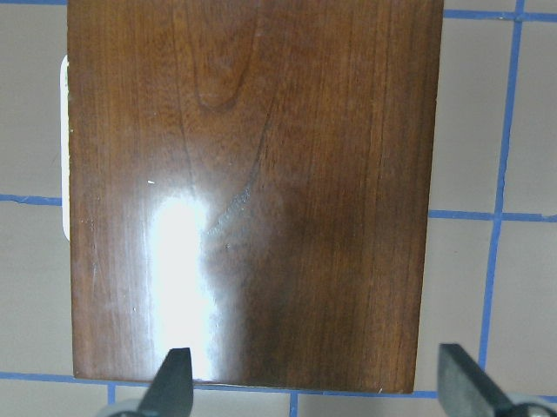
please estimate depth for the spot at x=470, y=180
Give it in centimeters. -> around 50.0cm
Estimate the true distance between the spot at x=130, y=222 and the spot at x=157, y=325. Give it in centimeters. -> around 7.9cm
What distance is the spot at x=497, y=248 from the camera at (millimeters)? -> around 509mm
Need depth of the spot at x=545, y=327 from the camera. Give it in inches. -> around 20.5in
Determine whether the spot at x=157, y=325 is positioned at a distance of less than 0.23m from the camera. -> nope
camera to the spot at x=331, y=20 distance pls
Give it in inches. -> around 10.8in
